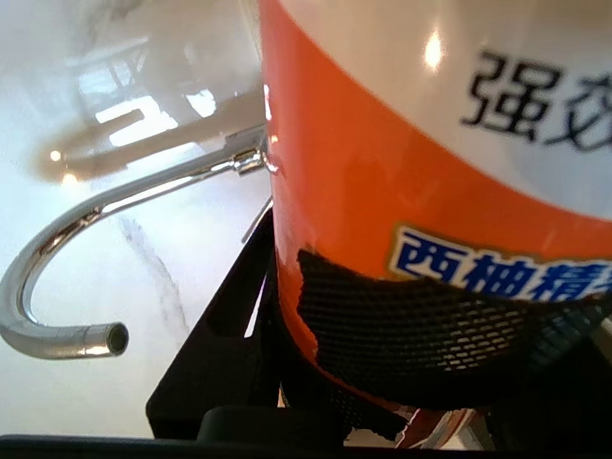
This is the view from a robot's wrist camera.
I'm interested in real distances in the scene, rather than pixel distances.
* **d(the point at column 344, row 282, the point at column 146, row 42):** 44cm.
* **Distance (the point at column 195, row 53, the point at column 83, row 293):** 34cm.
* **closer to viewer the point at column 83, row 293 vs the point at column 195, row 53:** The point at column 195, row 53.
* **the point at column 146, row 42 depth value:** 43cm.
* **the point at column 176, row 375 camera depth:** 8cm.
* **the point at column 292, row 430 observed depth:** 7cm.
